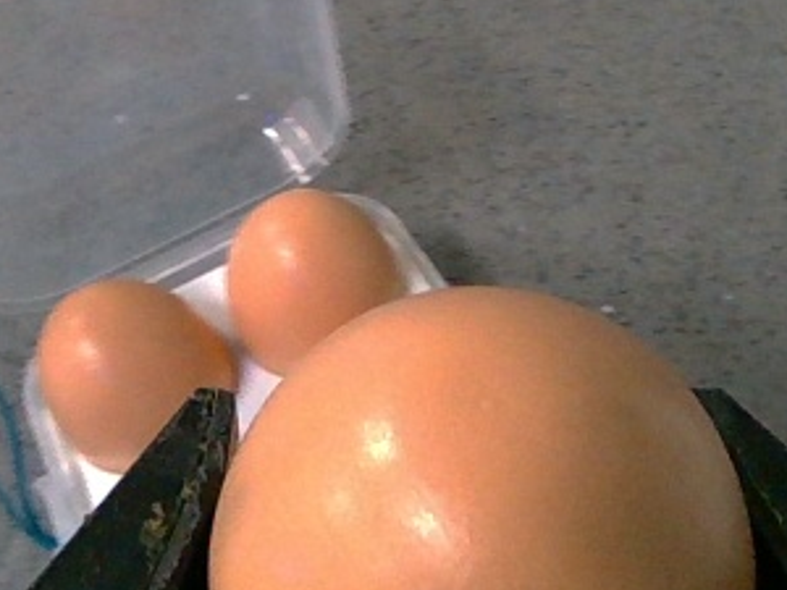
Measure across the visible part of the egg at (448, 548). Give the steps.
Actual span ≈ 4.0 cm
Edge pixels: (211, 548), (751, 548)
Span in pixels = 751 - 211 = 540 px
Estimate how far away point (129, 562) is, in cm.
7.2
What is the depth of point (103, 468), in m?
0.231
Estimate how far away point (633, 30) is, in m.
0.353
